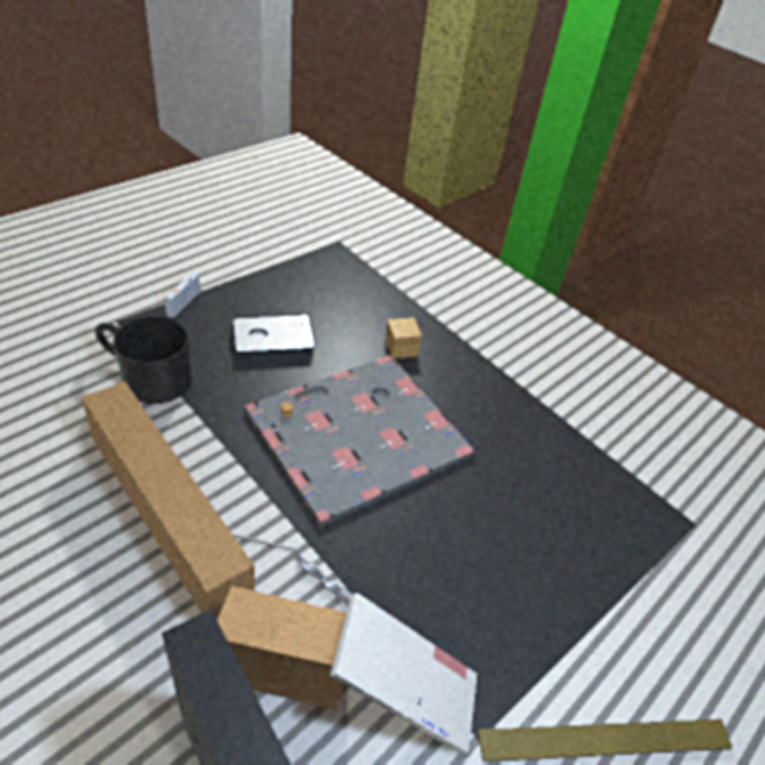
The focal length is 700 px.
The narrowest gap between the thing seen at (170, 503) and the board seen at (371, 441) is 4 in.
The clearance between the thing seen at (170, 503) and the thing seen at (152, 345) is 1 in.
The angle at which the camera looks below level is 44°.
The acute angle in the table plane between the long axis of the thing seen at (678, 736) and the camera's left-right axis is 3°.
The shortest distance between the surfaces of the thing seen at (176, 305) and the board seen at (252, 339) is 3 in.
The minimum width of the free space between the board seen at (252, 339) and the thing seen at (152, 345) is 2 in.
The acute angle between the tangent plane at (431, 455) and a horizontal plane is 1°.
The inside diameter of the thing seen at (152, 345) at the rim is 3 in.
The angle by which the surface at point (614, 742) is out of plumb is 89°.
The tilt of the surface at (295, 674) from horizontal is 90°.
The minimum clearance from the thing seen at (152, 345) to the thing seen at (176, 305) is 3 in.
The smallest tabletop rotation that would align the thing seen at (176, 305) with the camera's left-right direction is 68°.
